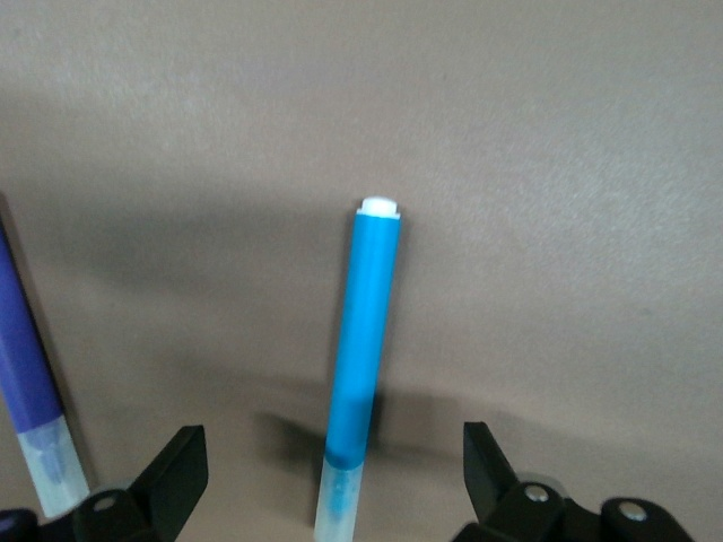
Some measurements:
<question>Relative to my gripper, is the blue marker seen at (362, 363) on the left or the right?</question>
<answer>Right</answer>
